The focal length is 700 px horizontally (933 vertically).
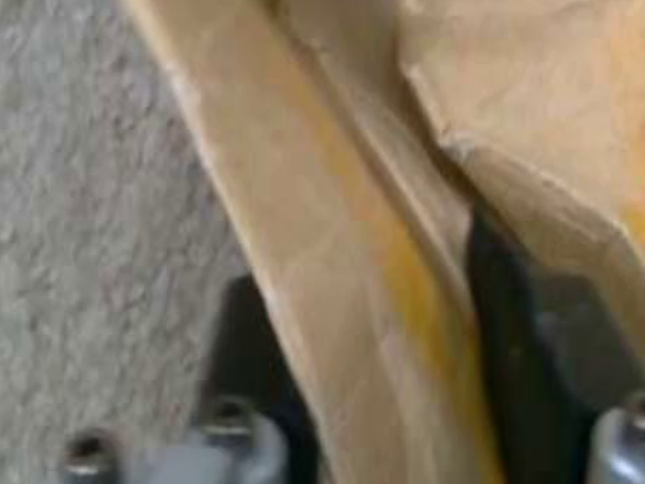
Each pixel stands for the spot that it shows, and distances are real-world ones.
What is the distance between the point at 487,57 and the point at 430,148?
0.020 metres

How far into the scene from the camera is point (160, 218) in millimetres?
135

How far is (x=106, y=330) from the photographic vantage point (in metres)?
0.128

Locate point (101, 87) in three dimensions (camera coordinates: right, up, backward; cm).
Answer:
(-4.4, 2.3, -14.1)

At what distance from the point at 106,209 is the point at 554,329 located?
0.085 meters

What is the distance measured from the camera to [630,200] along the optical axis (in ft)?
0.447

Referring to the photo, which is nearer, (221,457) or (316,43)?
(221,457)

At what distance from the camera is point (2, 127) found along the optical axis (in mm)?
137

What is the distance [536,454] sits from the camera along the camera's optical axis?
0.096 metres

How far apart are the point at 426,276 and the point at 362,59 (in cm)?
3.9

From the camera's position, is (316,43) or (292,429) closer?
(292,429)

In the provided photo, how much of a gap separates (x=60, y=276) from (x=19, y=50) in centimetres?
3.8

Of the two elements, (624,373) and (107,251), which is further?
(107,251)

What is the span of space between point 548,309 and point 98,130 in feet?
0.295

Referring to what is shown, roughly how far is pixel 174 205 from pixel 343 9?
4.5cm

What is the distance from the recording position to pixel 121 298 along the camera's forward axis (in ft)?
0.426

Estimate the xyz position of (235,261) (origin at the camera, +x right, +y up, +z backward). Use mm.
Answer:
(-17, -3, -135)

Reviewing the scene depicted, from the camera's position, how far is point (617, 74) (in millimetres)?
146

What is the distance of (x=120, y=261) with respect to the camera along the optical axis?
132 mm

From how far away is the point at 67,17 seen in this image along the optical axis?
0.145 metres

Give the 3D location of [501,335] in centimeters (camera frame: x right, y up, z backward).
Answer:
(2.9, -1.1, -10.9)
